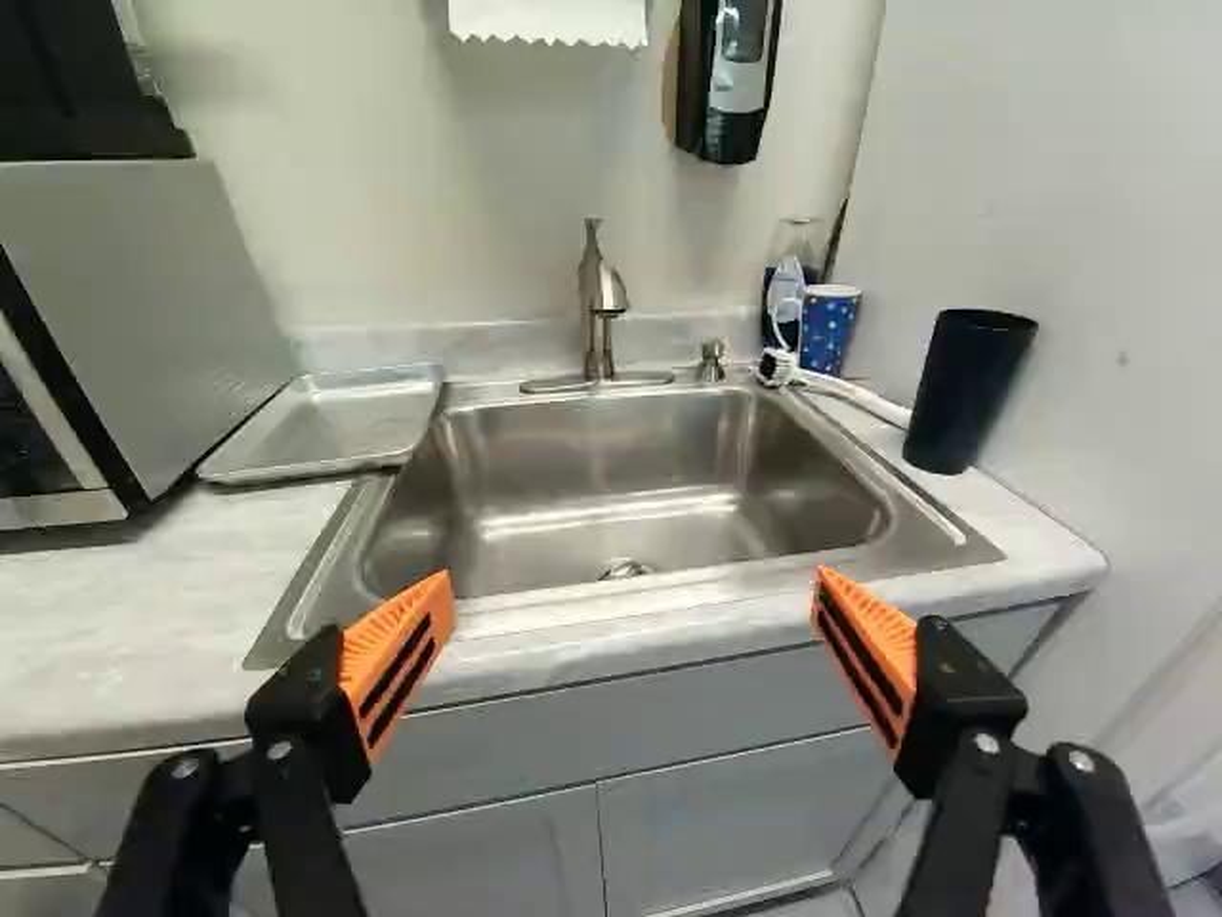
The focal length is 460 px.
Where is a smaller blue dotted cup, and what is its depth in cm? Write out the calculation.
Position in the image: (833, 304)
Edges: (815, 371), (836, 286)
Size in pixels = √((836 − 815)² + (371 − 286)²) = 88 px
Physical size ≈ 13.1 cm
Distance from the camera = focal length × physical size ÷ size in pixels = 460 × 13.1 ÷ 88 = 68.5 cm
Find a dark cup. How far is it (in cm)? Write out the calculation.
Position in the image: (978, 348)
Edges: (920, 466), (993, 312)
Size in pixels = √((993 − 920)² + (466 − 312)²) = 170 px
Physical size ≈ 17.9 cm
Distance from the camera = focal length × physical size ÷ size in pixels = 460 × 17.9 ÷ 170 = 48.4 cm
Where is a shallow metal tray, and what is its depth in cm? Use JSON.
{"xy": [363, 419], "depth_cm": 68.1}
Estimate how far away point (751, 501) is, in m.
0.789
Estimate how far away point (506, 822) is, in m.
0.457
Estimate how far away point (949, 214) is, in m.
0.544
